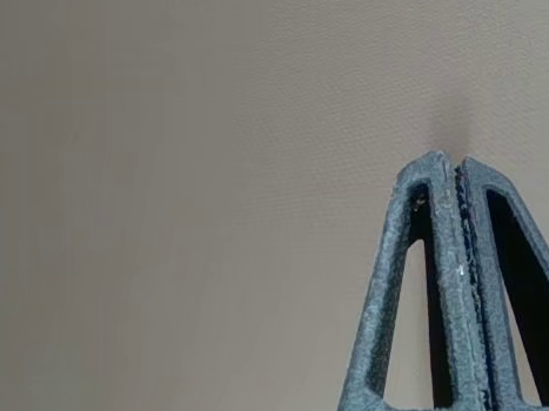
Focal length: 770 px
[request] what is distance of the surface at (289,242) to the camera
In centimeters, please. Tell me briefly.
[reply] About 53.5 centimetres.
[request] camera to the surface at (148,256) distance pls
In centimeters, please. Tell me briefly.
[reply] Looks like 54.2 centimetres.
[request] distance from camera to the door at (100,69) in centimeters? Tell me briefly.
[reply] 44.8 centimetres or so.
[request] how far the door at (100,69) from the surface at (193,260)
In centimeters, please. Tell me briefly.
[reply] Looks like 15.6 centimetres.
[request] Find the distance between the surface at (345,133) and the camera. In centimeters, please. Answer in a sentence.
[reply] Its depth is about 47.6 centimetres.
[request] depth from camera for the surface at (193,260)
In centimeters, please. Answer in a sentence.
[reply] The camera is 54.6 centimetres from the surface at (193,260).
